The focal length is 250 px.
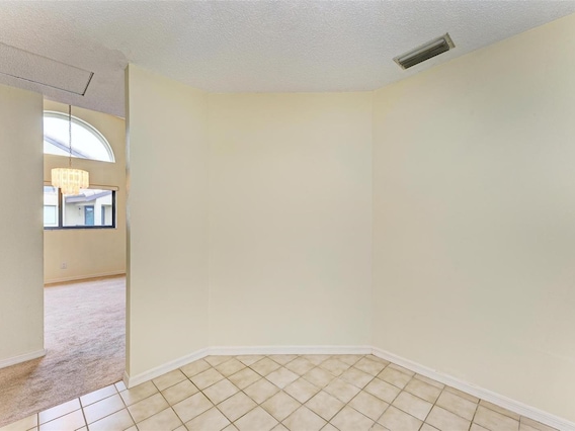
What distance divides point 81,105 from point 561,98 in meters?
4.13

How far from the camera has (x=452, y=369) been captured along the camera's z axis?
1.99m

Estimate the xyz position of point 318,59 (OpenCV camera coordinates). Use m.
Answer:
(0.24, -1.20, 1.95)

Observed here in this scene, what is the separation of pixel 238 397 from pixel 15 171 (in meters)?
2.78

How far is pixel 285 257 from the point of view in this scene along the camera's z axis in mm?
2491

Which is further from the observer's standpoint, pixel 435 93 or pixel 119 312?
pixel 119 312

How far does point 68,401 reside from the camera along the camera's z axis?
6.07 feet

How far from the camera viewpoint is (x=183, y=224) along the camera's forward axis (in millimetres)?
2347

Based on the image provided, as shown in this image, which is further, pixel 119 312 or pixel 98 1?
pixel 119 312

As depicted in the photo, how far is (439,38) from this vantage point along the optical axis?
173cm

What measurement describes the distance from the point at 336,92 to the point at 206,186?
156 centimetres

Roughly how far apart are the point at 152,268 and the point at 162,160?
93 cm

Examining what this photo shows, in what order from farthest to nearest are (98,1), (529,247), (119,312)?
1. (119,312)
2. (529,247)
3. (98,1)

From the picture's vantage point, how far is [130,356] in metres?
2.03

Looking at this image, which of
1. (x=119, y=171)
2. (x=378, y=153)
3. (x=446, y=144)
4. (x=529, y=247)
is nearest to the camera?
(x=529, y=247)

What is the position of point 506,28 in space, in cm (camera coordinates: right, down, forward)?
(143, -121, 164)

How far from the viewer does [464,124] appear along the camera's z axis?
1939 mm

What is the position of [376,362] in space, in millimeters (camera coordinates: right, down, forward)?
(814, 1348, 2324)

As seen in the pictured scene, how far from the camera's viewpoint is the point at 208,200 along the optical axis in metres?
2.51

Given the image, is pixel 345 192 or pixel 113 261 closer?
pixel 345 192

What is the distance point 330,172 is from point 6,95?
302 centimetres

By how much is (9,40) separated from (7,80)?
732 millimetres

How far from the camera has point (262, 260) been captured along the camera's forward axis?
250 centimetres
